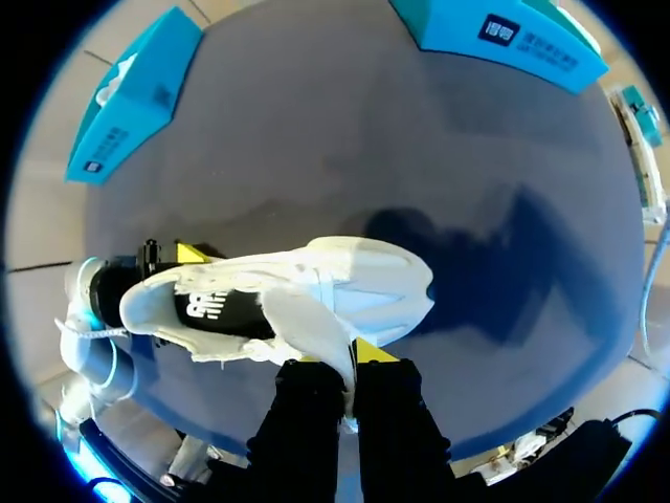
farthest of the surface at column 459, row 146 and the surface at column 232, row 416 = surface at column 232, row 416
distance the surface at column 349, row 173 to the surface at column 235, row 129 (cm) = 16
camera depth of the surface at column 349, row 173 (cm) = 21
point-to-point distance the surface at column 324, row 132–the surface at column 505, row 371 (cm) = 37
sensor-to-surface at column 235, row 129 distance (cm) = 22
